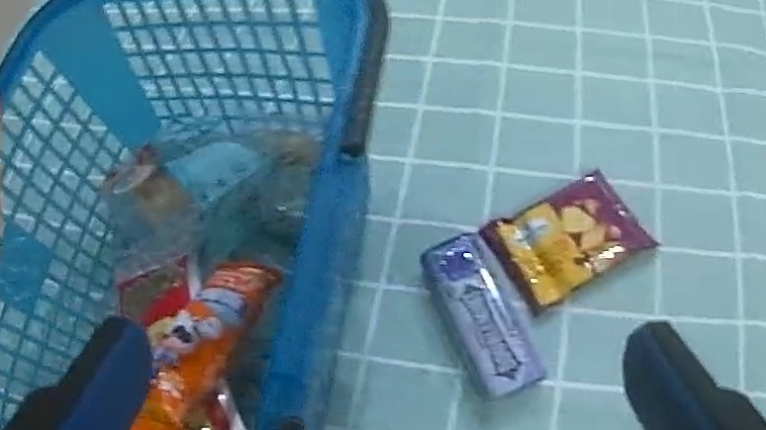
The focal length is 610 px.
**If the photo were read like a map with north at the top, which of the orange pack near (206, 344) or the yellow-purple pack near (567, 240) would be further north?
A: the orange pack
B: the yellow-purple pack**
B

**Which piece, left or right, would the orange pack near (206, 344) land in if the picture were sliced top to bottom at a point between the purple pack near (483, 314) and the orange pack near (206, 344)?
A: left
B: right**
A

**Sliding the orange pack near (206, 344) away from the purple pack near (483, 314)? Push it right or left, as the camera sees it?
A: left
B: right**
A

